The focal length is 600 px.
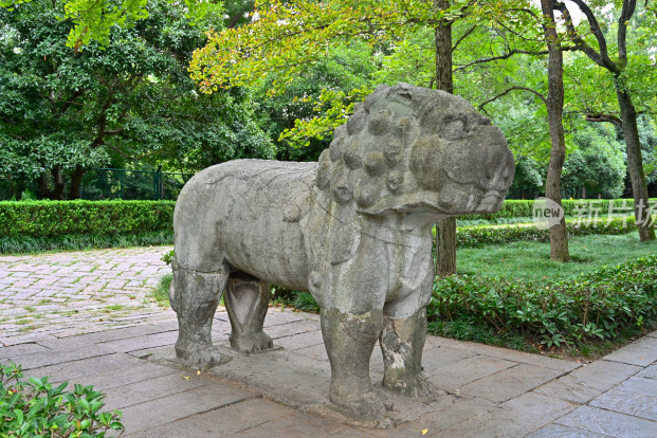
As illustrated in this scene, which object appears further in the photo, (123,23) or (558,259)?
(558,259)

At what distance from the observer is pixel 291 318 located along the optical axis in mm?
5932

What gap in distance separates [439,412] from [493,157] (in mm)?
1450

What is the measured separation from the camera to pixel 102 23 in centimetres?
606

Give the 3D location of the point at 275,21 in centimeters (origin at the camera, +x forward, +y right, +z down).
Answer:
(626, -55, -207)

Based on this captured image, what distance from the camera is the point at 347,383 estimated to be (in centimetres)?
317

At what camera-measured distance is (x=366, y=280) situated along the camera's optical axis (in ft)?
10.0

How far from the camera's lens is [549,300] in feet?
16.3

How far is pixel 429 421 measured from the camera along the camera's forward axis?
3136 millimetres

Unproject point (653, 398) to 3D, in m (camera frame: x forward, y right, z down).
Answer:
(3.58, 1.97, 1.09)

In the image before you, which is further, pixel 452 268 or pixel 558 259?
pixel 558 259

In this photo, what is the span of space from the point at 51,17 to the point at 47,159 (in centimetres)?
300

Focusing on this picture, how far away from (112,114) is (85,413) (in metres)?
12.3

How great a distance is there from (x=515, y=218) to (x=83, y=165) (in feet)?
41.9

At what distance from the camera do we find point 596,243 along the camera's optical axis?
12.8 m

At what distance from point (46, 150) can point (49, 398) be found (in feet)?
38.2

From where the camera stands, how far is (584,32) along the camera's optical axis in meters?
7.98

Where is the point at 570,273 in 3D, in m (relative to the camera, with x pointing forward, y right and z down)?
(8.25, 3.39, 0.76)

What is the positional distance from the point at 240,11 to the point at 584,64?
11624 millimetres

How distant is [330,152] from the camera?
3109 mm

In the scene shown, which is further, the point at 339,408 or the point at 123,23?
the point at 123,23

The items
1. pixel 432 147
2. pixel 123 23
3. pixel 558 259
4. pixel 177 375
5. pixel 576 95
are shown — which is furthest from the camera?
pixel 576 95

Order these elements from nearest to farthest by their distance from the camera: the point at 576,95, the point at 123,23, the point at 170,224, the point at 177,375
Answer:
1. the point at 177,375
2. the point at 123,23
3. the point at 576,95
4. the point at 170,224
